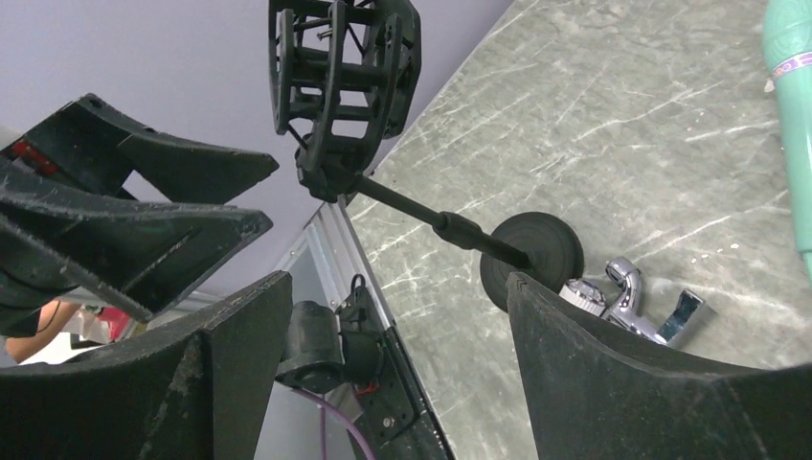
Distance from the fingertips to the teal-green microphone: 14.4 inches.
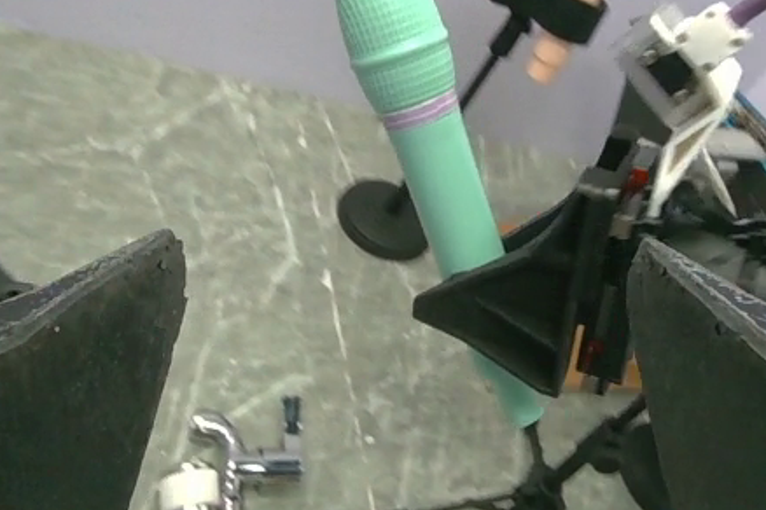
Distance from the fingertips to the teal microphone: 7.1 inches.
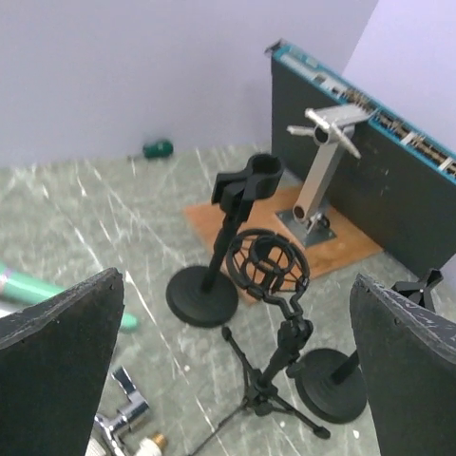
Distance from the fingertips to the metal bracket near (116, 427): 14.9 inches.
